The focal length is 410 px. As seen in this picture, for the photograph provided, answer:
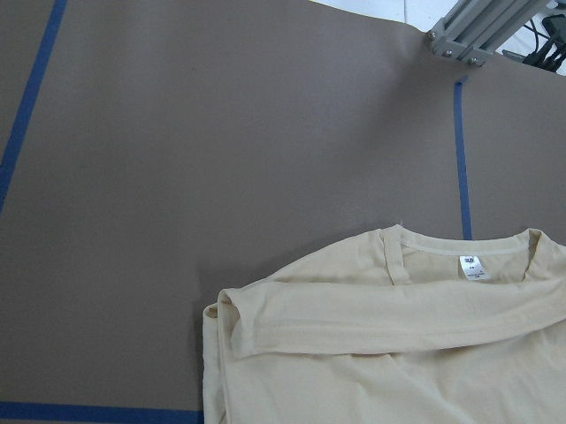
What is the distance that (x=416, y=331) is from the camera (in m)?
0.349

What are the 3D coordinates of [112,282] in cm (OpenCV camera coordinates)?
(-12.3, 4.9, 29.8)

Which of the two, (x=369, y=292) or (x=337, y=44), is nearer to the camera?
(x=369, y=292)

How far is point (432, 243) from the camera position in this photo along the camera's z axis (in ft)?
1.250

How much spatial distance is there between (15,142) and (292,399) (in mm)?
284

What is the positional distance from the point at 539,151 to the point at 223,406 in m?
0.420

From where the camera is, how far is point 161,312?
30.1 centimetres

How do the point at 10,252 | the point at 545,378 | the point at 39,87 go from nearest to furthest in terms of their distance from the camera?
the point at 10,252
the point at 39,87
the point at 545,378

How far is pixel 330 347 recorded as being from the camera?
1.068 ft

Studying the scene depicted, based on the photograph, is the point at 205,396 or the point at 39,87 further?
the point at 39,87

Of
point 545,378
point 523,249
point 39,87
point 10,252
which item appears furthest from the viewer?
point 523,249

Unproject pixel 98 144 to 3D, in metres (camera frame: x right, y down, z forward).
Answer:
(-0.146, -0.056, 0.326)

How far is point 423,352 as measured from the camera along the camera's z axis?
0.346m

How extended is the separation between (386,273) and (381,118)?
15.6cm

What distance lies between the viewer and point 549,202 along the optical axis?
1.437 ft

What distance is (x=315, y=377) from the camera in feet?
1.036

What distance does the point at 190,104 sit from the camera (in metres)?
0.358

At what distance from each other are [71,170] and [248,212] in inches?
5.49

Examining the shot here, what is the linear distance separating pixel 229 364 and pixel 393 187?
21.6 centimetres

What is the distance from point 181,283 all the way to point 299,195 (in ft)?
0.407

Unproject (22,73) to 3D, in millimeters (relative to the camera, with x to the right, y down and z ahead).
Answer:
(-208, -112, 326)

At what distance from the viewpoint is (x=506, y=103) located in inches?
18.31

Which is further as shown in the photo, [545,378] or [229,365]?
[545,378]
